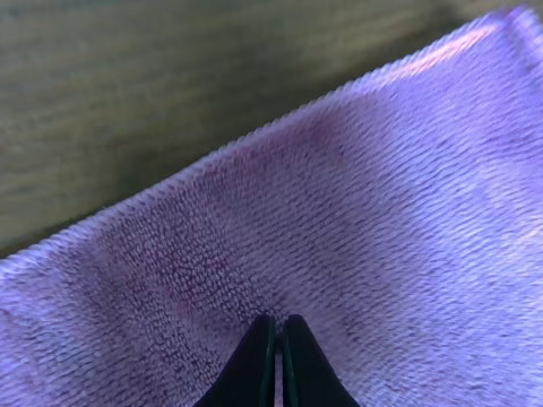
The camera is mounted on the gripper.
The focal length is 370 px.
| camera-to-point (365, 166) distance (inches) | 4 |
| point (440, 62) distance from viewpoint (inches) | 4 |
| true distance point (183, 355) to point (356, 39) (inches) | 4 |
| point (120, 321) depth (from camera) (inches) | 4 |
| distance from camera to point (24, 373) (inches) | 4 |
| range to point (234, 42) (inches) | 5 |
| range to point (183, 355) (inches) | 4 |
